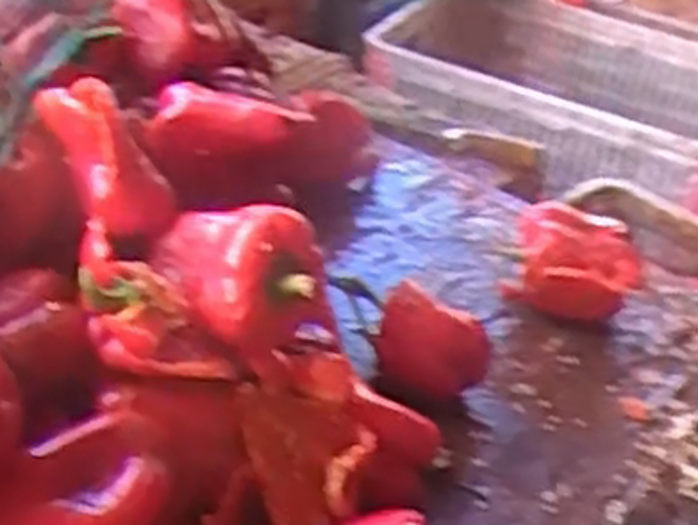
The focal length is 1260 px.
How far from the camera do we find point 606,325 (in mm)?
1056

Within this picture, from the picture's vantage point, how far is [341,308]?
0.983 meters

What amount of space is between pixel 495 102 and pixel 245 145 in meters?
0.769

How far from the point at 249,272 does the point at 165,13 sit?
1.032 feet

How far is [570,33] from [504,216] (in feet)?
2.583

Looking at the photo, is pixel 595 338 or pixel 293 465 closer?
pixel 293 465

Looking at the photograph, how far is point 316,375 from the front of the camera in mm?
794

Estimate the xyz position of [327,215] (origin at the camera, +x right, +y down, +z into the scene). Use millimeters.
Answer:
(-21, -45, 1207)

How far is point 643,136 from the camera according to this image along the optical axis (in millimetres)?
1562

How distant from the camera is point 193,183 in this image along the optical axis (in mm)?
975

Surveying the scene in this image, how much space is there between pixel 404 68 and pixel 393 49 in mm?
30

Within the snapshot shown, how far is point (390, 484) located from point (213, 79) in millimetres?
364

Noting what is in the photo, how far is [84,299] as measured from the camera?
780mm

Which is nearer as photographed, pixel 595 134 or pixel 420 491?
pixel 420 491

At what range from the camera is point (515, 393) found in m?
0.970

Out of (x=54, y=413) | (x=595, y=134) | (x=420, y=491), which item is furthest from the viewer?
(x=595, y=134)

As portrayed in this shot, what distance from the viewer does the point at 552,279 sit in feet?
3.391

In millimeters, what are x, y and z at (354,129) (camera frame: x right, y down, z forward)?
(6, -138, 1304)

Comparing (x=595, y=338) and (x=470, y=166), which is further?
(x=470, y=166)

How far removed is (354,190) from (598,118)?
0.507 meters

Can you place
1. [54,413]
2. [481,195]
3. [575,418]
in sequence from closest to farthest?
[54,413] → [575,418] → [481,195]

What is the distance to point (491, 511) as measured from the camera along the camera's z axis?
0.858 m

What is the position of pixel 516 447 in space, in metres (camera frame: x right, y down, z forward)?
(0.122, 0.134, 0.920)
